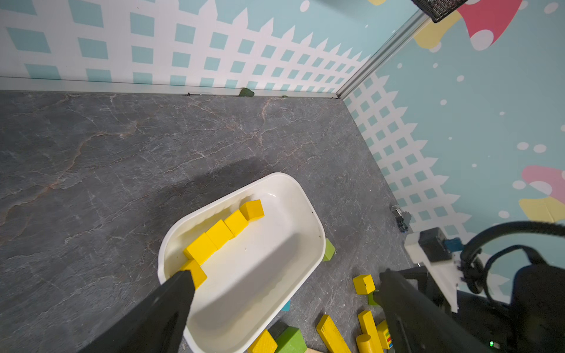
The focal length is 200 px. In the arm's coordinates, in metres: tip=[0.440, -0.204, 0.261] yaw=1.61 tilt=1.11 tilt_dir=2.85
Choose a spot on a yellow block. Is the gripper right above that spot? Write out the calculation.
Yellow block: pixel (199, 251)
Spot straight below the gripper: (189, 293)
Offset right in the image ≈ -0.004 m
Offset up in the image ≈ 0.045 m
Image right, in the arm's axes = (cos(yaw), sin(yaw)) = (cos(1.61), sin(1.61)) = (-0.039, 0.999)
Image up, in the arm's axes = (-sin(yaw), cos(yaw)) = (-0.999, -0.039)
Move = offset right × image right + offset up × image up = -0.004 × (-0.039, 0.999) + 0.045 × (-0.999, -0.039) = (-0.045, -0.006) m
Goal = tip + move = (0.440, -0.204) + (-0.045, -0.006) = (0.395, -0.210) m
Length of the move = √((-0.045)² + (-0.006)²) = 0.045 m
Lined up (within 0.02 m)? 0.045 ≥ 0.02, so no
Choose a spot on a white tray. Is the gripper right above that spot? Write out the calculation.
White tray: pixel (262, 266)
Spot straight below the gripper: (189, 293)
Offset right in the image ≈ 0.107 m
Offset up in the image ≈ 0.038 m
Image right, in the arm's axes = (cos(yaw), sin(yaw)) = (cos(1.61), sin(1.61)) = (-0.039, 0.999)
Image up, in the arm's axes = (-sin(yaw), cos(yaw)) = (-0.999, -0.039)
Move = offset right × image right + offset up × image up = 0.107 × (-0.039, 0.999) + 0.038 × (-0.999, -0.039) = (-0.042, 0.105) m
Goal = tip + move = (0.440, -0.204) + (-0.042, 0.105) = (0.398, -0.099) m
Length of the move = √((-0.042)² + 0.105²) = 0.113 m
Lined up (within 0.02 m)? 0.113 ≥ 0.02, so no
